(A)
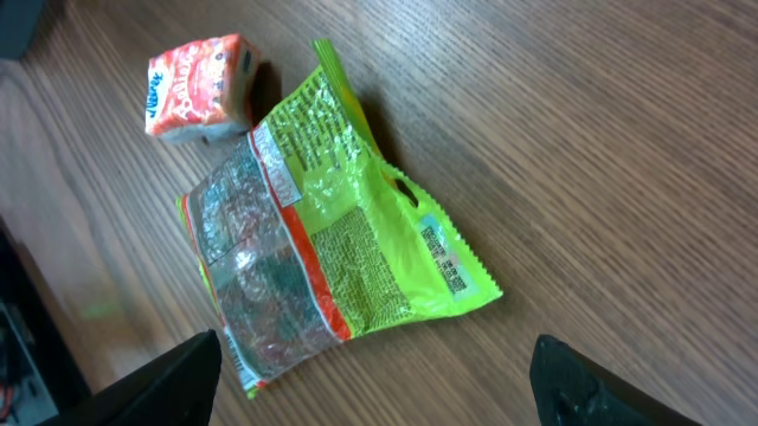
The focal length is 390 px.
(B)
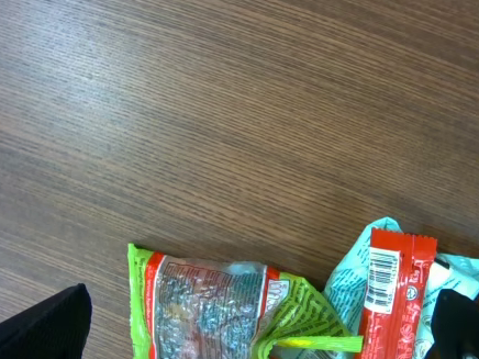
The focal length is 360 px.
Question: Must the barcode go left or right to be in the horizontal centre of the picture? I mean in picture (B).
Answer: Left.

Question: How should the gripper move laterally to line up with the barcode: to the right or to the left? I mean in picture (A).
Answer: Left.

